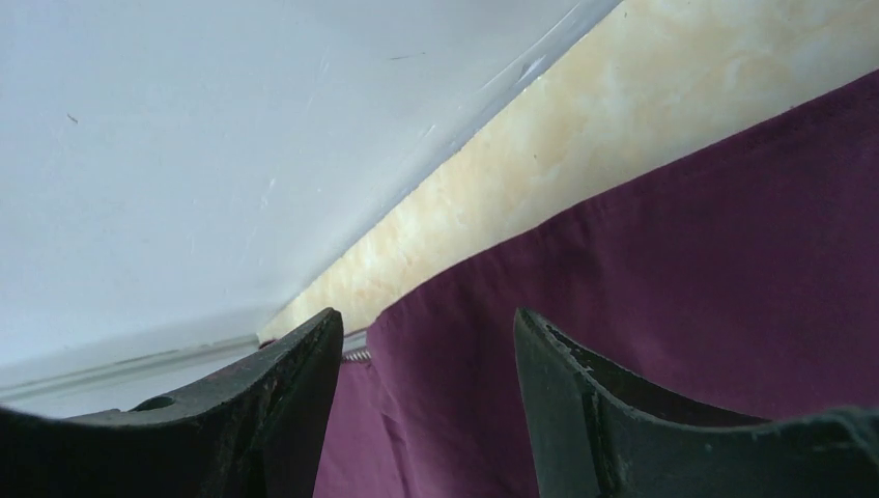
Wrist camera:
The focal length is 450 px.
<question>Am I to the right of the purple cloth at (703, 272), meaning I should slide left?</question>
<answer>No</answer>
